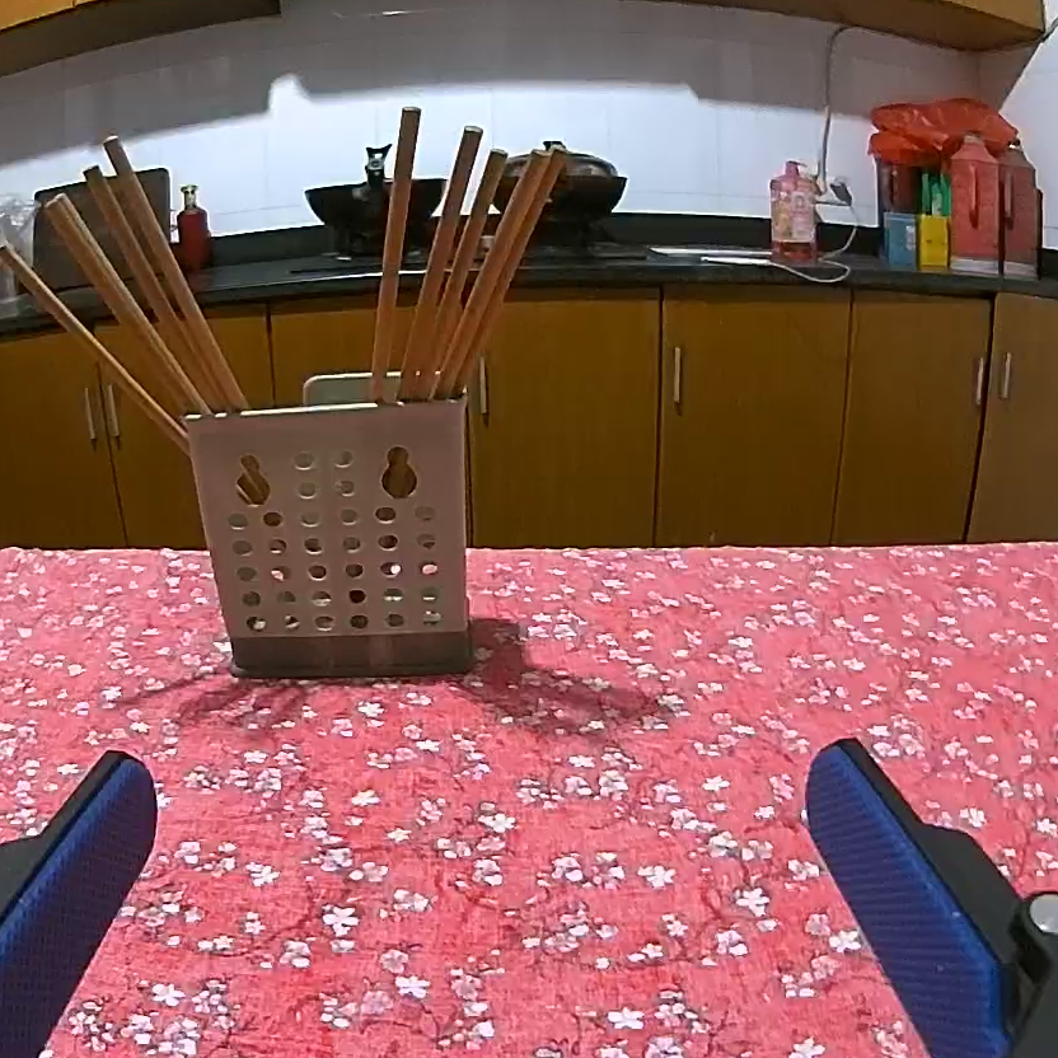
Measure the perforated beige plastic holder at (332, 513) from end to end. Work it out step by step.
Real span ≈ 12.6 cm
Endpoints: (207, 544), (464, 536)
Apparent span = √((464 − 207)² + (544 − 536)²) = 257 px
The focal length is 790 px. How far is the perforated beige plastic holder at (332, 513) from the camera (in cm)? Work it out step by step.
Depth = focal length × real span ÷ apparent span = 790 × 12.6 ÷ 257 = 38.7 cm
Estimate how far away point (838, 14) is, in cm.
160.9
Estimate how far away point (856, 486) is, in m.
1.576
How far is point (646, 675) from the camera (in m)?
0.390
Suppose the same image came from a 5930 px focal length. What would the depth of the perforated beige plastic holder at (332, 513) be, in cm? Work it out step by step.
Depth = focal length × real span ÷ apparent span = 5930 × 12.6 ÷ 257 = 290.7 cm
